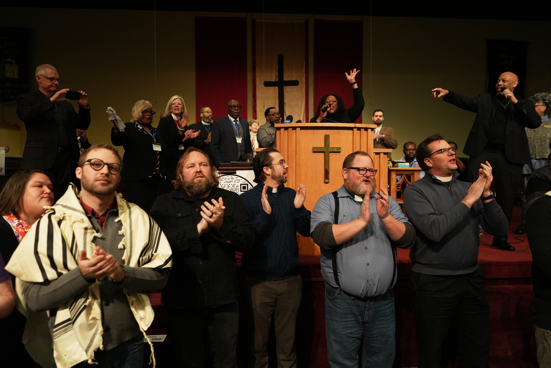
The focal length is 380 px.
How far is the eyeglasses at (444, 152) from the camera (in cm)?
243.8
